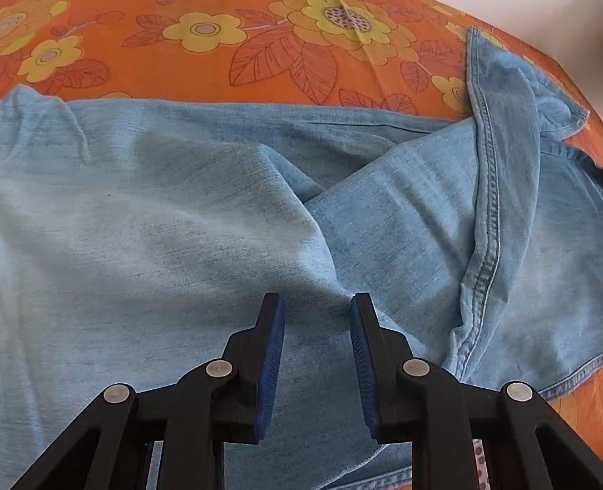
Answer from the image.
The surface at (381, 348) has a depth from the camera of 3 inches.
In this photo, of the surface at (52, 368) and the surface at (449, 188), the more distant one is the surface at (449, 188).
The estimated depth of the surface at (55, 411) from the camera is 4 inches.
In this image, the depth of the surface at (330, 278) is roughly 5 inches.
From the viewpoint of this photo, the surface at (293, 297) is 5 inches away.
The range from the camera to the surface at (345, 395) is 5 inches.
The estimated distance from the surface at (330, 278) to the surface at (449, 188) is 4 inches.
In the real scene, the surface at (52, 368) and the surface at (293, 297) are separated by 4 inches, point to point.
